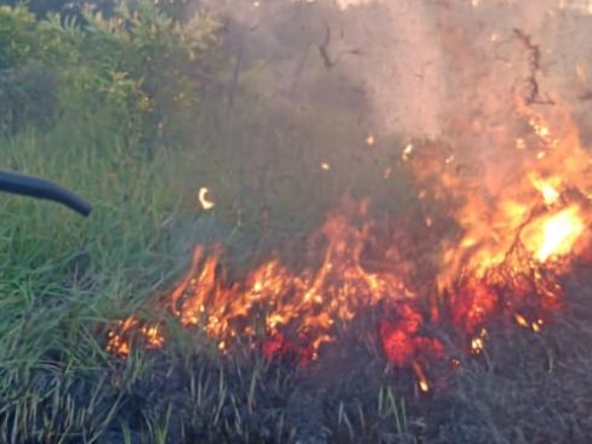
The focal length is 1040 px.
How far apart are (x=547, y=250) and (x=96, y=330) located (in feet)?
8.91

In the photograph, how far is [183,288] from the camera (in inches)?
217

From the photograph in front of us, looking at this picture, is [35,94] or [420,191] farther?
[35,94]

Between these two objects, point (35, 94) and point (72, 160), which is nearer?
point (72, 160)

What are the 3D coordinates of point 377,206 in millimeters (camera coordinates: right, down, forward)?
(533, -100, 6854)

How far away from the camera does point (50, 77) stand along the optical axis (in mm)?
8929

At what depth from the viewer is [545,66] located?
8204 mm

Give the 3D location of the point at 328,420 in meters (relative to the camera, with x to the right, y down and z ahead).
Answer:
(0.14, 0.88, 4.69)

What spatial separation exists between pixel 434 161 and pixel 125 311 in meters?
2.82

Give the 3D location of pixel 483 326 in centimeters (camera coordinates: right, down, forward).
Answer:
(96, 54, 548)

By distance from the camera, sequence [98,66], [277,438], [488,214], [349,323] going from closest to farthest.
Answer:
[277,438]
[349,323]
[488,214]
[98,66]

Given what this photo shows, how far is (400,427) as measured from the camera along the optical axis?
186 inches

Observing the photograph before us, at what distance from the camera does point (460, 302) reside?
18.4 ft

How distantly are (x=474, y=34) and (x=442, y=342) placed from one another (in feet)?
11.1

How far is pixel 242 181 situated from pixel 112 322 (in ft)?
7.34

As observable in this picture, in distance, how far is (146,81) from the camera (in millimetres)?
8357

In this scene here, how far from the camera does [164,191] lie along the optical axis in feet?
22.3

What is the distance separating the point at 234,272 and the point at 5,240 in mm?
1272

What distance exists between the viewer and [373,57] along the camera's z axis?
839 cm

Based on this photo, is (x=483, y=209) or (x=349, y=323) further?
(x=483, y=209)

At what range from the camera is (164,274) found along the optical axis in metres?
5.67

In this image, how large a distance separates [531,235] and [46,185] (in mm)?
2931

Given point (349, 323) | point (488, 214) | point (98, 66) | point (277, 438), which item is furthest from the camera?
point (98, 66)
